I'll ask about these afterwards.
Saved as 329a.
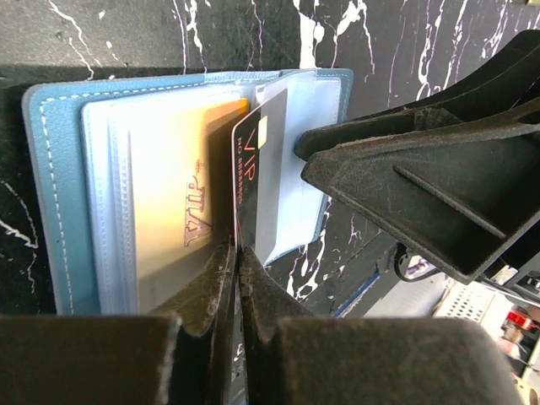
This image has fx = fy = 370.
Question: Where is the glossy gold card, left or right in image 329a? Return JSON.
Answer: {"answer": "left"}

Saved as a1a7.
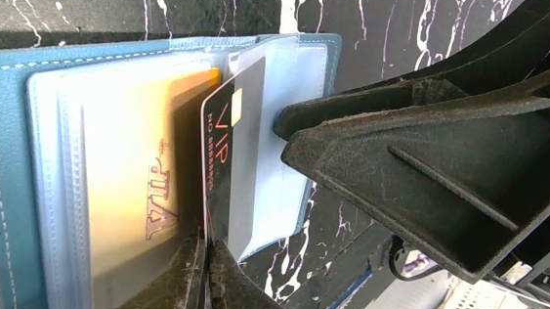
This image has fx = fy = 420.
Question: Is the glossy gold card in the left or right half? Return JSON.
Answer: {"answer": "left"}

